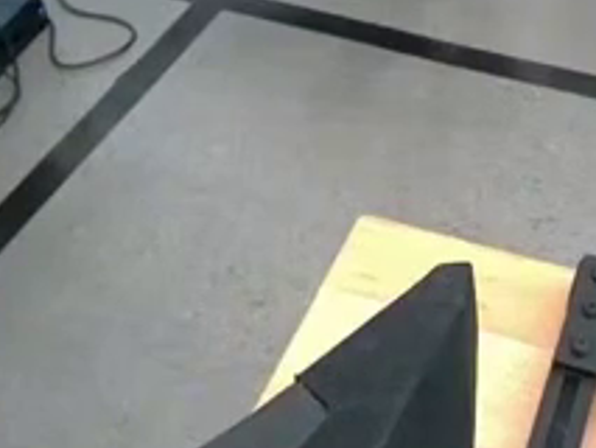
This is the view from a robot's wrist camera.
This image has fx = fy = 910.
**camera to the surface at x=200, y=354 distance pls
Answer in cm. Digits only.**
142.9

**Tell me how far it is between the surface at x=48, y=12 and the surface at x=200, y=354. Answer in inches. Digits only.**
37.4

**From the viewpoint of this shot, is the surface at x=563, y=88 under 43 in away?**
no

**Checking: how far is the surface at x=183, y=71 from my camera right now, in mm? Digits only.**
1866

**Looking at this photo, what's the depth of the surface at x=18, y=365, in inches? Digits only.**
57.5

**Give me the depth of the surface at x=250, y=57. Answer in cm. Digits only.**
187.2

